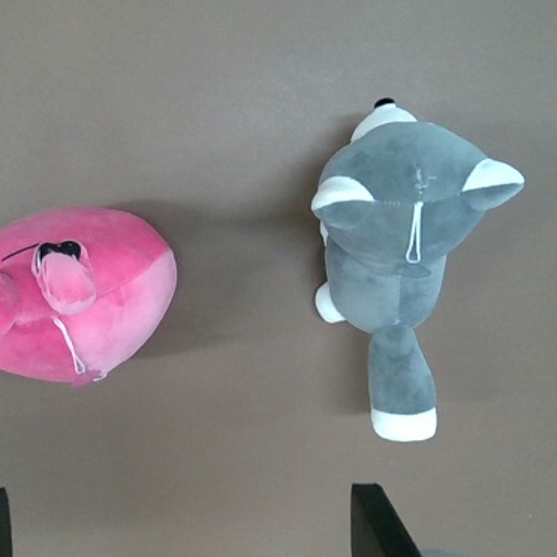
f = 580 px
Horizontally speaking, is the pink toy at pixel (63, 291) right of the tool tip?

Nope.

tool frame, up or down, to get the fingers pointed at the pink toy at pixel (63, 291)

up

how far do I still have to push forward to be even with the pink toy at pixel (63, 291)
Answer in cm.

21.3

